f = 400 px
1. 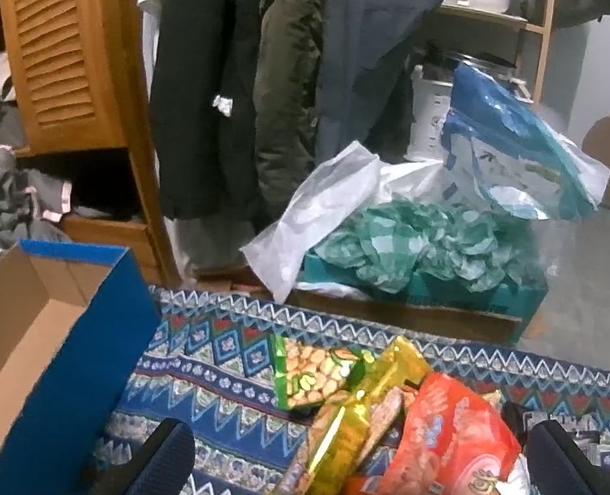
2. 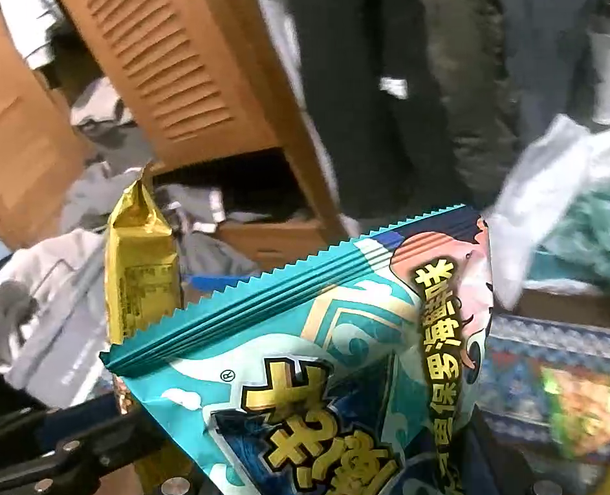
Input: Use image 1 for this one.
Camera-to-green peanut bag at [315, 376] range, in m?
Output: 0.322m
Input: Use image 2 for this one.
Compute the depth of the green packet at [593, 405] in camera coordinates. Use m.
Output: 0.216m
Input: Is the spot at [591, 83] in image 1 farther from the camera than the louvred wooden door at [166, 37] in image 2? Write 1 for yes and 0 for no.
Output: 1
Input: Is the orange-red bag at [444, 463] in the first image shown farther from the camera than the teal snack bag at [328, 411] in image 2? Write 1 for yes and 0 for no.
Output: 1
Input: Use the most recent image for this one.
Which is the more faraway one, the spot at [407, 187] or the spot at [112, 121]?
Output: the spot at [112, 121]
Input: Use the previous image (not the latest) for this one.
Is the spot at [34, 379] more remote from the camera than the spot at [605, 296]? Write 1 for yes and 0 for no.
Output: 0
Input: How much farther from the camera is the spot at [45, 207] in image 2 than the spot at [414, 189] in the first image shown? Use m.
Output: 0.429m
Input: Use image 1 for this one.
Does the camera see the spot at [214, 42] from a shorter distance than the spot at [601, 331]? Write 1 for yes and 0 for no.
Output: 1
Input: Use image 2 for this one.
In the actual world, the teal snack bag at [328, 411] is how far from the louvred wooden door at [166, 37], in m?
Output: 0.790m
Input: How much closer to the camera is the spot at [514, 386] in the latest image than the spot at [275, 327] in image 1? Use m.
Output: 0.121m
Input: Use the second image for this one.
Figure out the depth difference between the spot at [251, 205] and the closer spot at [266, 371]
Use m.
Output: 1.064m
